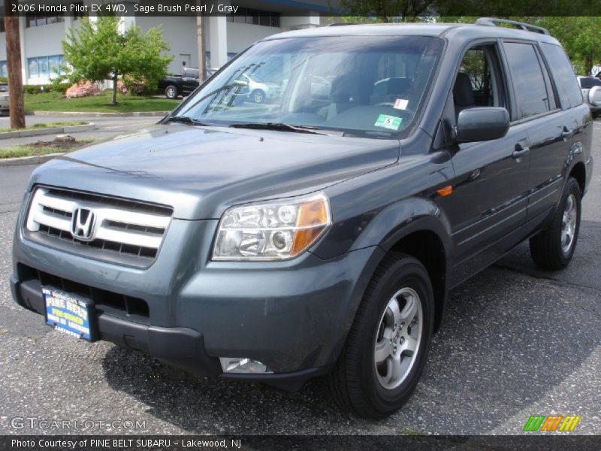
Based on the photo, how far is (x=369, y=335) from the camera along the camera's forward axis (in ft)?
9.48

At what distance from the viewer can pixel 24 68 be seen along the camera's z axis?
46.5 m

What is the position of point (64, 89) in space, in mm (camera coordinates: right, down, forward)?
(-14119, -8174, 39156)

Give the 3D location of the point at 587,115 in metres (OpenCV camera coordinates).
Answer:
(2.56, -0.98, 5.84)

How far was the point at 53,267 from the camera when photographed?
2945 mm

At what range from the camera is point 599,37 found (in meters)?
40.1

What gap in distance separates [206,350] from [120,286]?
450mm

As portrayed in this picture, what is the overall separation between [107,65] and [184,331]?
28708 millimetres

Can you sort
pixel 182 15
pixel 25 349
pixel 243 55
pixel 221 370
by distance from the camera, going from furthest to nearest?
pixel 182 15, pixel 243 55, pixel 25 349, pixel 221 370

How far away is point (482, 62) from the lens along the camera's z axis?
428 centimetres

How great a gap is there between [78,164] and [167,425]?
1318mm

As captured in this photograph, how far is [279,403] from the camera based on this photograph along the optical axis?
3346 millimetres

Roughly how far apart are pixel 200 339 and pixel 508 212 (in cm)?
251

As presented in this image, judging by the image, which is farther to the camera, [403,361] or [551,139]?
[551,139]

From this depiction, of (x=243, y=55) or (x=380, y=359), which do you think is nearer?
(x=380, y=359)

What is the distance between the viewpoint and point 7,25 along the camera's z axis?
48.3 feet

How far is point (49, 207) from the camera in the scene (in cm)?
313

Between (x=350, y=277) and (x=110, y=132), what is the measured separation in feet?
56.2

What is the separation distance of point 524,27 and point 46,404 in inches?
177

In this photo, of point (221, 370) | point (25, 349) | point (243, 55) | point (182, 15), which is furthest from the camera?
point (182, 15)

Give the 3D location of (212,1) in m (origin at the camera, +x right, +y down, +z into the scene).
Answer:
(-5.56, -14.13, 41.16)

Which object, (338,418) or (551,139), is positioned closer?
(338,418)

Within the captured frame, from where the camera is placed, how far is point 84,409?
10.6ft
